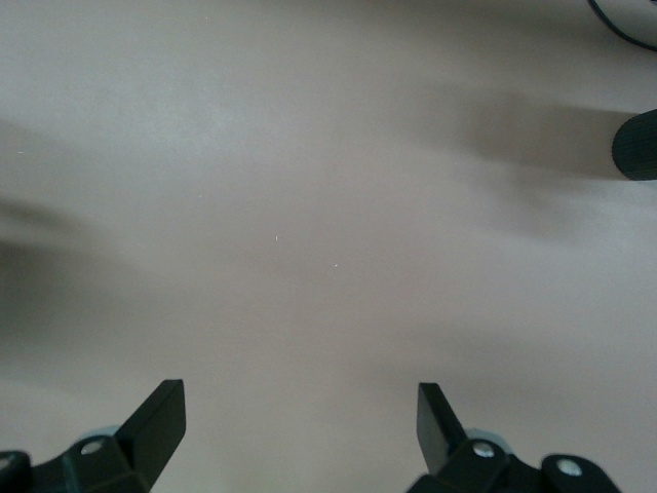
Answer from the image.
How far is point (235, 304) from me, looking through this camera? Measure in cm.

About 61.3 centimetres from the camera.

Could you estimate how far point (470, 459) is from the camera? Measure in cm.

Depth: 10.2 centimetres.

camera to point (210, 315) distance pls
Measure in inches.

Somewhere near 24.3 inches.

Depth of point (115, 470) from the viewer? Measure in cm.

About 9.8 centimetres.

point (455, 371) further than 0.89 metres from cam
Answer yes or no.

no

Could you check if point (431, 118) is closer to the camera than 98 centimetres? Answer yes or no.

yes

